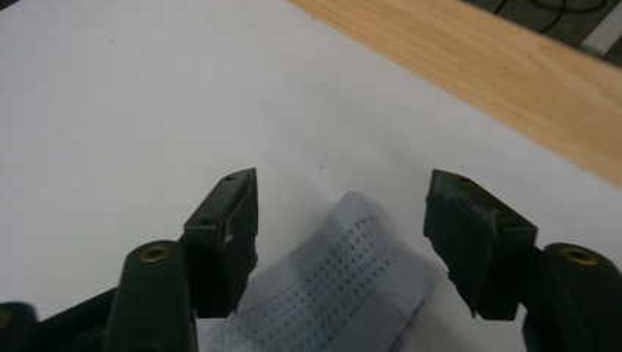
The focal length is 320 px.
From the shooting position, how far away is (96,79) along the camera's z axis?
0.202 meters

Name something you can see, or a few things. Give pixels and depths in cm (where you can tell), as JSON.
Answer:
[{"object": "banded hem", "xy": [345, 292]}, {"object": "bare wooden strip", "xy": [514, 81], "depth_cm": 19.8}]

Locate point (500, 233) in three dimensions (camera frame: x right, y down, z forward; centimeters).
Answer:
(4.0, 1.2, 6.7)

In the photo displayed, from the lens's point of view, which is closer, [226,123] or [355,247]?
[355,247]

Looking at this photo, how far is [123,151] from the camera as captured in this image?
0.175 m

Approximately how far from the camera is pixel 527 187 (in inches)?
5.79

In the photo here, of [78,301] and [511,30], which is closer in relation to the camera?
[78,301]

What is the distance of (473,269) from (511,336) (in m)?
0.070

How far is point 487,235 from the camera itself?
0.069 metres

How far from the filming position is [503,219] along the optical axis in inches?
2.73

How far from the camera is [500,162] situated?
15.4 centimetres

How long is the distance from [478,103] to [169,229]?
188mm

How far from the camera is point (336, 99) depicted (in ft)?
0.588

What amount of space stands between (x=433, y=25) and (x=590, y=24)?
1.219 metres

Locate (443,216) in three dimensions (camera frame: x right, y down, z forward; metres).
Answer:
(0.037, 0.011, 0.089)

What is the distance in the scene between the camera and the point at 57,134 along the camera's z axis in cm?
18.4

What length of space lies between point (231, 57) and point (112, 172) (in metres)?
0.097
